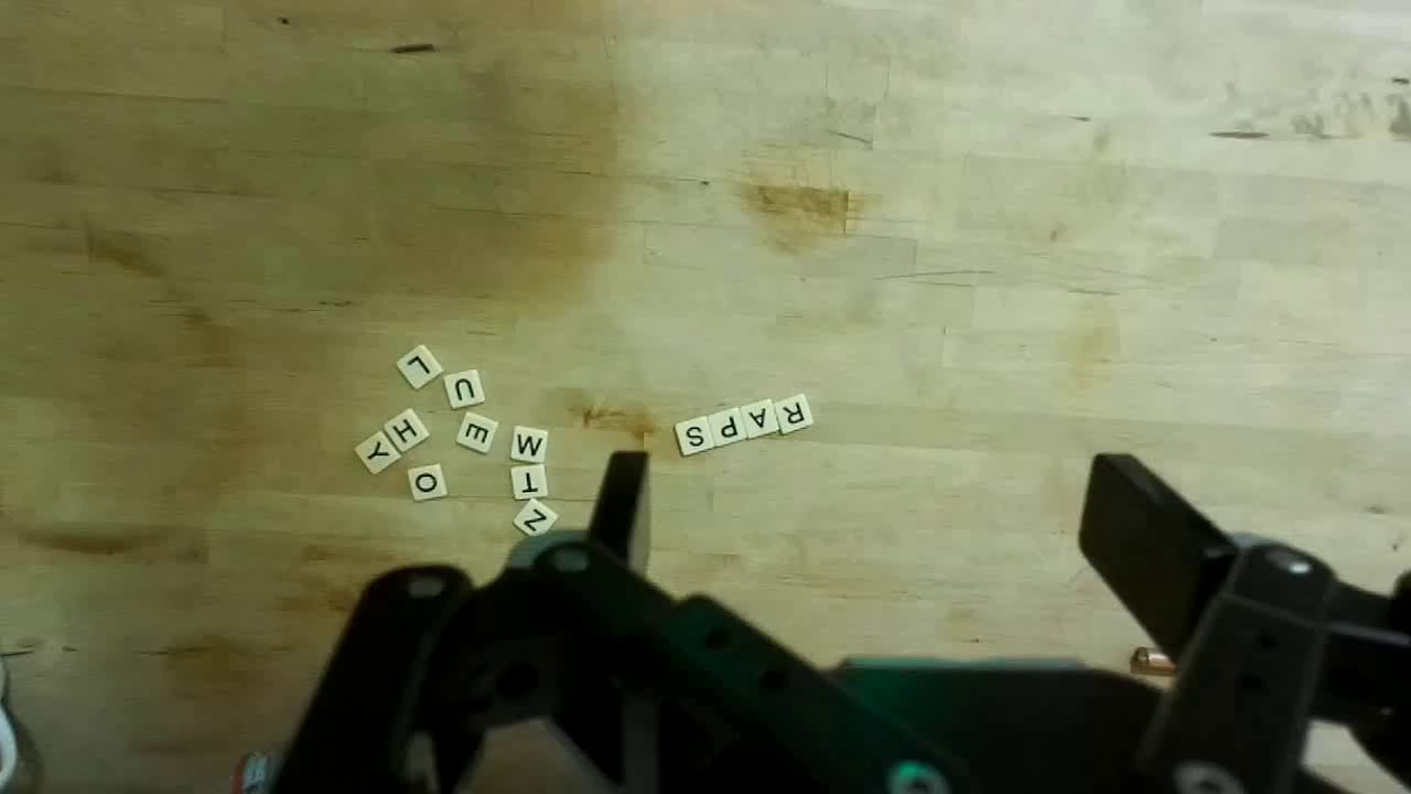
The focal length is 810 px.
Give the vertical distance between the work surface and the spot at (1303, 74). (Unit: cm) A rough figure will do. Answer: 0
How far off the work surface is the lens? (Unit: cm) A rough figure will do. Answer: 45
